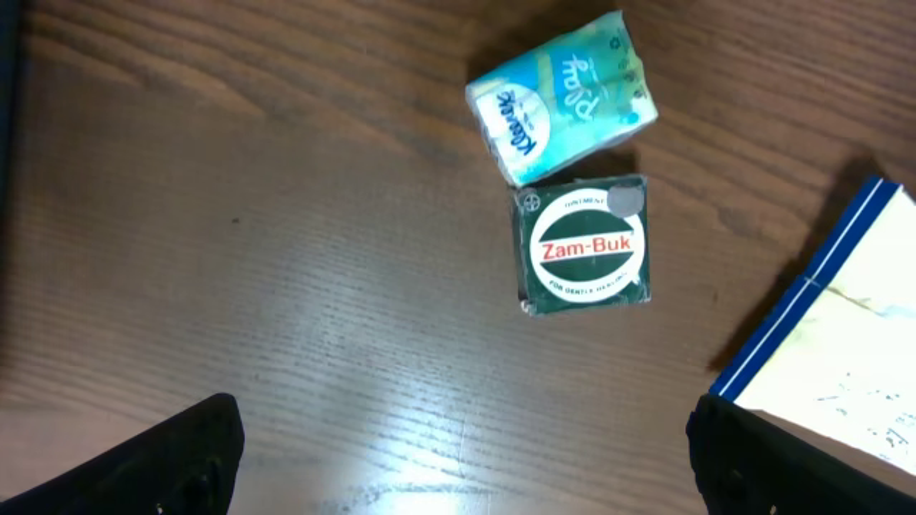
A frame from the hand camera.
**Across and up/down, how far is the teal tissue pack at (563, 97) from where the TCP is pointing, in meters?**
0.045 m right, then 0.046 m up

**What is the separation between the fingertips and the green Zam-Buk box at (587, 246), in meters?**
0.148 m

**With 0.19 m more along my pointing direction, would I still be short of the teal tissue pack at (563, 97)? Yes or no?**
no

